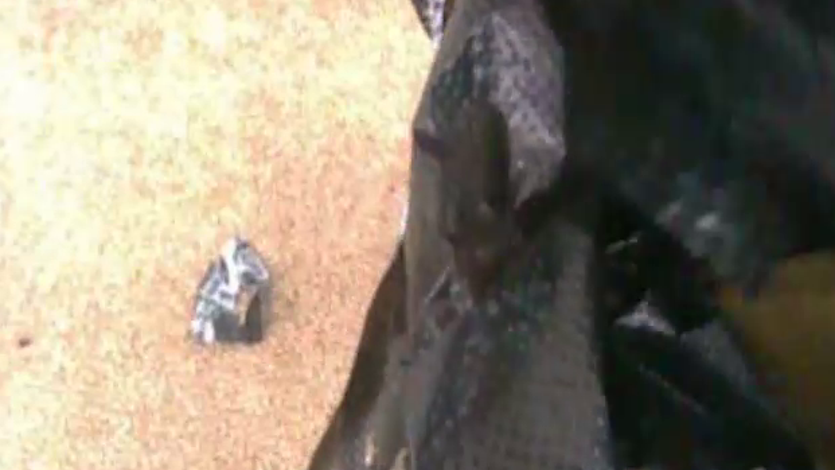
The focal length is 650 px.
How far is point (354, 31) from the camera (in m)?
0.389
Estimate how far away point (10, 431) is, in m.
0.303
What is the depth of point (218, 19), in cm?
37.8
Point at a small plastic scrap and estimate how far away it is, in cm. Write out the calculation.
Pixel: (233, 291)
Endpoints: (199, 286), (269, 299)
Size in pixels = sqrt((269 - 199)^2 + (299 - 286)^2) = 71 px
Real size: about 3.5 cm
Distance from the camera = focal length * real size / size in pixels = 650 * 3.5 / 71 = 32.0 cm
